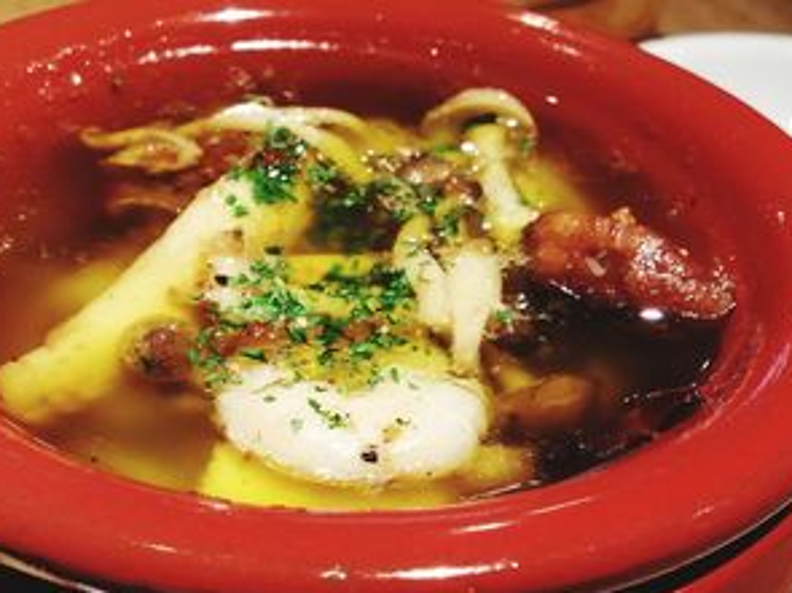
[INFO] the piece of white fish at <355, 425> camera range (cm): 24
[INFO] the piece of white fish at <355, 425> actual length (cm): 3
